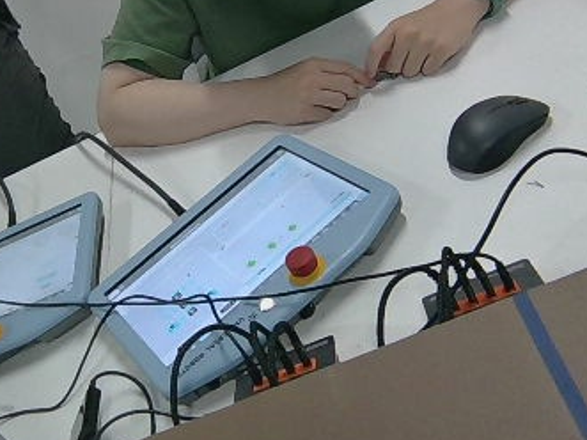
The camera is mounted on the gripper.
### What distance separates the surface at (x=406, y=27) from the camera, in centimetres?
Approx. 95.4 cm.

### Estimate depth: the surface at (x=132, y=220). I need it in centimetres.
Approx. 101.0 cm.

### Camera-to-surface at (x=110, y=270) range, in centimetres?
Approx. 94.8 cm.

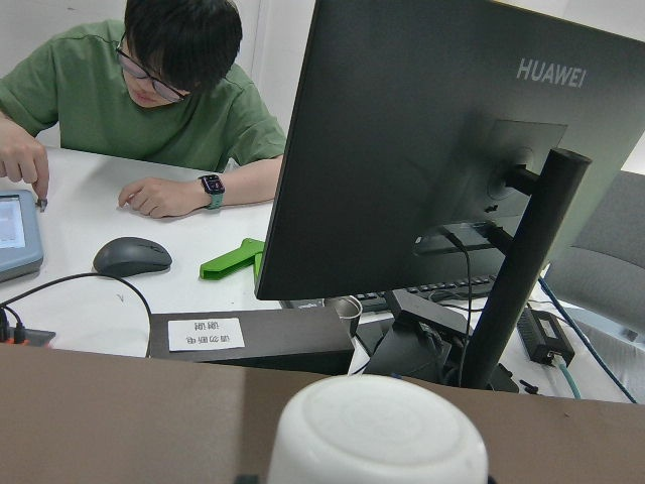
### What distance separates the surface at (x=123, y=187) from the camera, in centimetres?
Approx. 91.8 cm.

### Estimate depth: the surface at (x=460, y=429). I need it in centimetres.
Approx. 13.2 cm.

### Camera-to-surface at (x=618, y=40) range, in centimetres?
Approx. 49.7 cm.

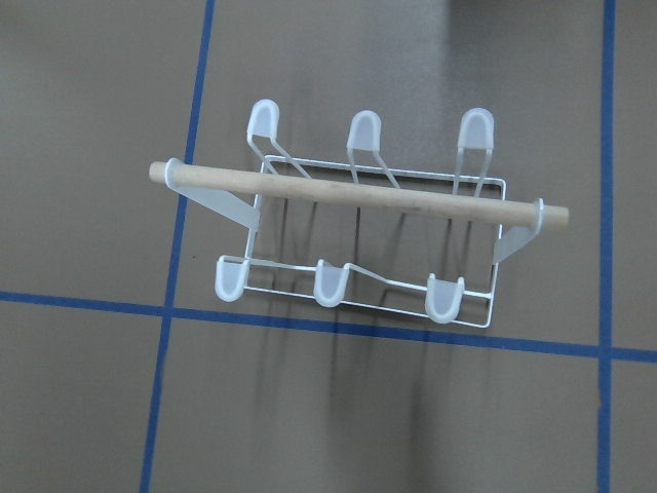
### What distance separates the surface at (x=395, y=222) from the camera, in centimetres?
Approx. 44.2 cm.

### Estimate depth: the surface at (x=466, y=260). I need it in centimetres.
Approx. 42.5 cm.

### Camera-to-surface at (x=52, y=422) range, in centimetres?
Approx. 47.7 cm.

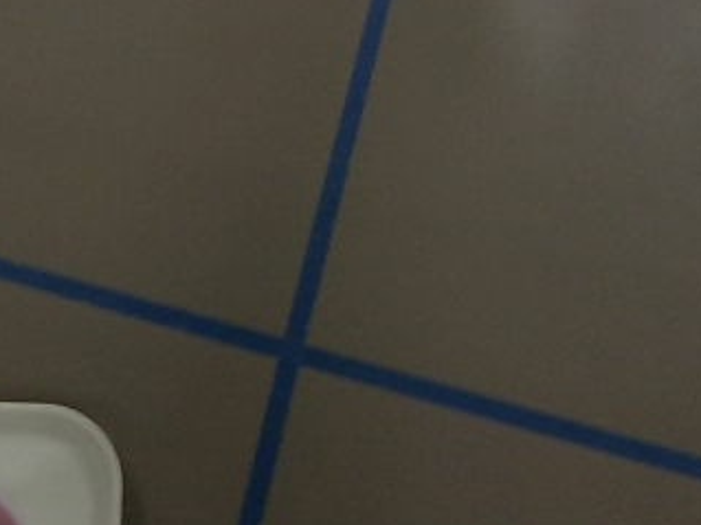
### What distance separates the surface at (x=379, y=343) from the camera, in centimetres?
Approx. 48.7 cm.

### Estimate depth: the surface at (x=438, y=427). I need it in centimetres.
Approx. 48.0 cm.

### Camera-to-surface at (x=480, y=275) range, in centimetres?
Approx. 50.6 cm.

